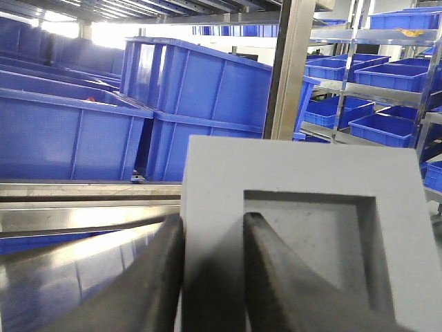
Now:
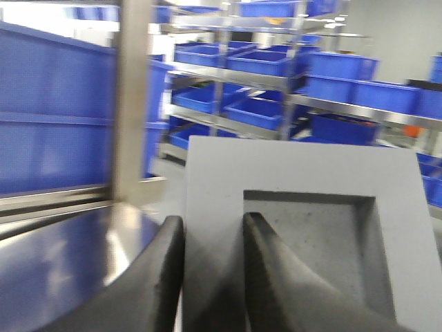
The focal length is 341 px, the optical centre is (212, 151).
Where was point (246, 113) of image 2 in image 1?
[371, 130]
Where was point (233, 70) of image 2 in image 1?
[358, 84]
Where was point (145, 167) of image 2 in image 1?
hidden
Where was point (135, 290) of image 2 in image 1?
on the gripper
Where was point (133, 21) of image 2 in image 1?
[294, 40]
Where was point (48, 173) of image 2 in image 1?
hidden
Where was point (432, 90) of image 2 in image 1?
out of view
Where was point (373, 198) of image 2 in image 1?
moved
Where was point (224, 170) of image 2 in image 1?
moved
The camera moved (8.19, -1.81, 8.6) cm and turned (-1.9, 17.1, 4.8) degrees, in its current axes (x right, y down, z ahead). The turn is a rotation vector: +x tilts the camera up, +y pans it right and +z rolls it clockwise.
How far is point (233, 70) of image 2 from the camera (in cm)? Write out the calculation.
Same point in image 1: (358, 84)
Lens distortion: small
Corrected for the turn = (358, 84) rotated by (1.9, -17.1, -4.8) degrees = (243, 70)
Parallax in x = 243 - 233 = 10 px
Pixels from centre = 243 - 212 = 31 px
Depth = (focal length × move right - pixels from centre × move ahead) / parallax = (341 × 8.19 - 31 × 8.6) / 10 = (2792.79 - 266.6) / 10 = 2526.19 / 10 = 252.6 cm
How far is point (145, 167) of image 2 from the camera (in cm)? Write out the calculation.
Same point in image 1: hidden, so can't triangulate
Depth by eye ≈ 93.4 cm
